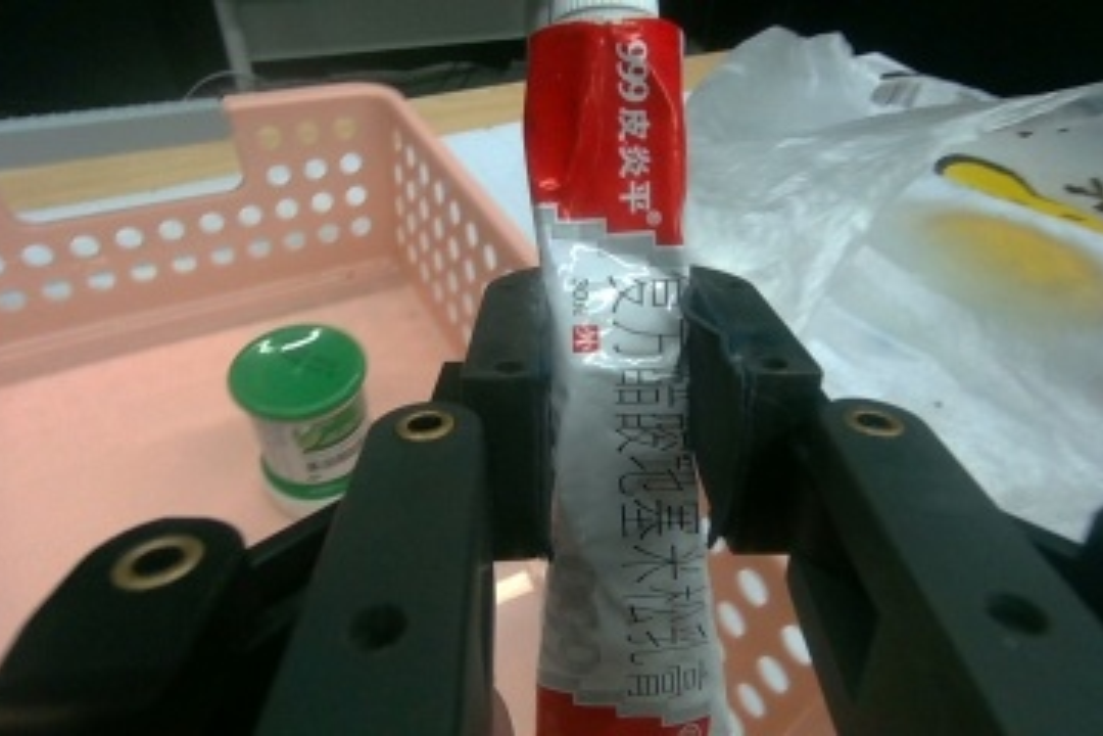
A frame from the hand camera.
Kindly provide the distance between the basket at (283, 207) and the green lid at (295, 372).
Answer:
4.6 inches
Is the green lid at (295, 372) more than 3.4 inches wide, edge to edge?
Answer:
nope
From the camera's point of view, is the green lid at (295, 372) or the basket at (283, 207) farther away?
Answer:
the basket
